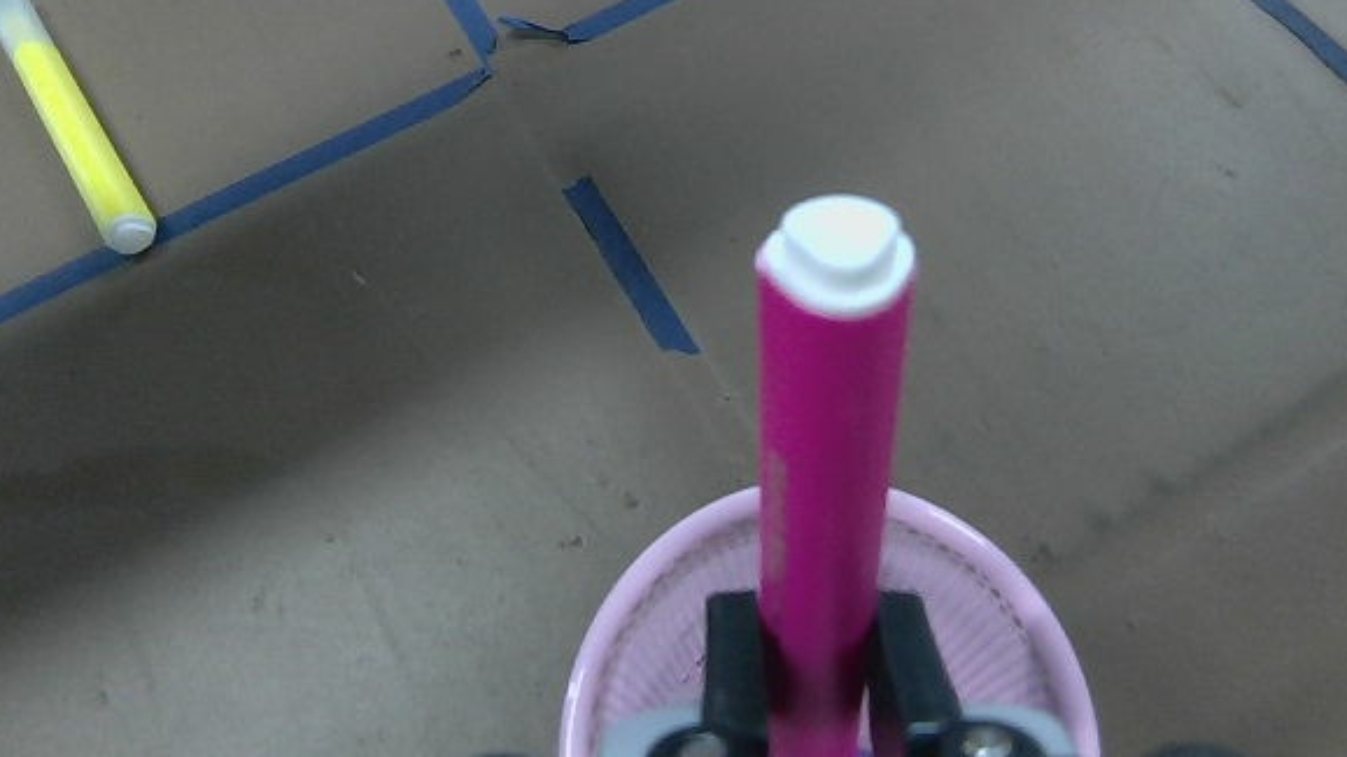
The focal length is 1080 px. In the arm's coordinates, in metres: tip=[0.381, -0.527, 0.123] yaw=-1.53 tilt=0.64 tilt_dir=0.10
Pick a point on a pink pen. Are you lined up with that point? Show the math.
Pink pen: at (828, 485)
Where the gripper would land if it went straight down: (815, 670)
Offset right in the image: about 0.001 m
Offset up in the image: about 0.008 m
Image right, in the arm's axes = (cos(yaw), sin(yaw)) = (cos(-1.53), sin(-1.53)) = (0.041, -0.999)
Image up, in the arm's axes = (-sin(yaw), cos(yaw)) = (0.999, 0.041)
Move = offset right * image right + offset up * image up = 0.001 * (0.041, -0.999) + 0.008 * (0.999, 0.041) = (0.008, -0.001) m
Target = tip + move = (0.381, -0.527) + (0.008, -0.001) = (0.389, -0.528) m
Length of the move = sqrt(0.008^2 + (-0.001)^2) = 0.008 m
Lined up (within 0.02 m)? 0.008 < 0.02, so yes
